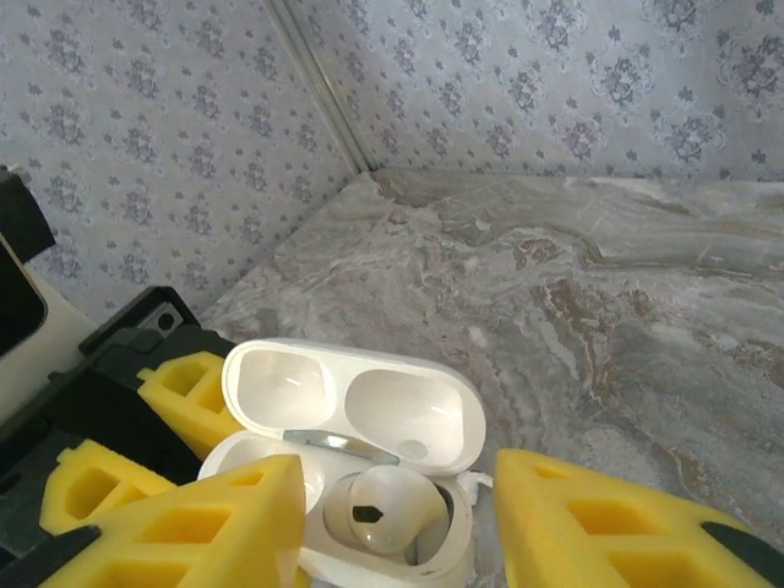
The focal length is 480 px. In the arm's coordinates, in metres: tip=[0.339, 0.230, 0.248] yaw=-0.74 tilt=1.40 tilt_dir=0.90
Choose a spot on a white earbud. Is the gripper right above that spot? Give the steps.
White earbud: pixel (398, 510)
Where the gripper would land: (399, 475)
Offset right in the image ~ 0.000 m
Offset up in the image ~ -0.009 m
Image right, in the arm's axes = (cos(yaw), sin(yaw)) = (cos(-0.74), sin(-0.74)) = (0.738, -0.674)
Image up, in the arm's axes = (-sin(yaw), cos(yaw)) = (0.674, 0.738)
Move = offset right * image right + offset up * image up = 0.000 * (0.738, -0.674) + (-0.009) * (0.674, 0.738) = (-0.006, -0.007) m
Goal = tip + move = (0.339, 0.230) + (-0.006, -0.007) = (0.333, 0.223) m
Distance to move = sqrt((-0.006)**2 + (-0.007)**2) = 0.009 m
Lined up (within 0.02 m)? 0.009 < 0.02, so yes
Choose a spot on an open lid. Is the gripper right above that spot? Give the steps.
Open lid: pixel (355, 404)
Where the gripper would land: (399, 475)
Offset right in the image ~ -0.004 m
Offset up in the image ~ 0.011 m
Image right, in the arm's axes = (cos(yaw), sin(yaw)) = (cos(-0.74), sin(-0.74)) = (0.738, -0.674)
Image up, in the arm's axes = (-sin(yaw), cos(yaw)) = (0.674, 0.738)
Move = offset right * image right + offset up * image up = -0.004 * (0.738, -0.674) + 0.011 * (0.674, 0.738) = (0.004, 0.011) m
Goal = tip + move = (0.339, 0.230) + (0.004, 0.011) = (0.343, 0.241) m
Distance to move = sqrt(0.004**2 + 0.011**2) = 0.012 m
Lined up (within 0.02 m)? 0.012 < 0.02, so yes
